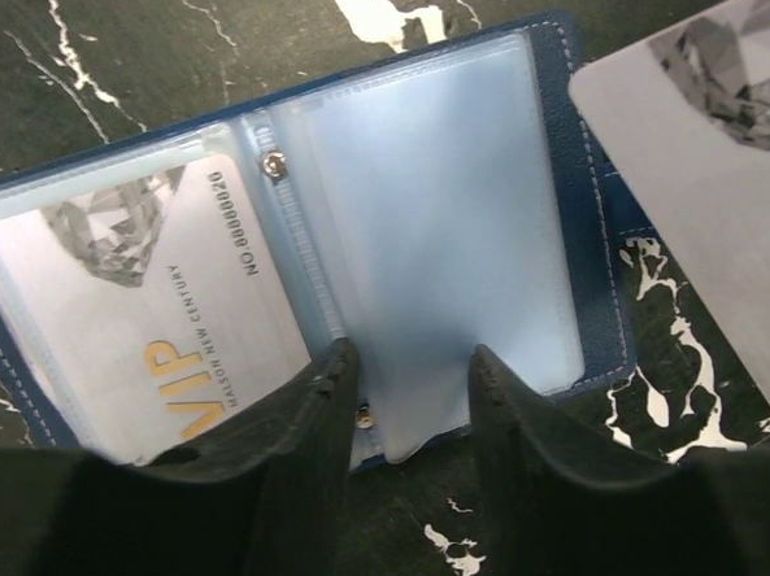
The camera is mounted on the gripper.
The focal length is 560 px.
If a tool sits on the left side of the pale credit card at (136, 262) in the camera's view and pushes it sideways, will the pale credit card at (136, 262) move away from the gripper? Answer: No
For someone being photographed and looking back at this camera, is the pale credit card at (136, 262) on their right or left? Answer: Right
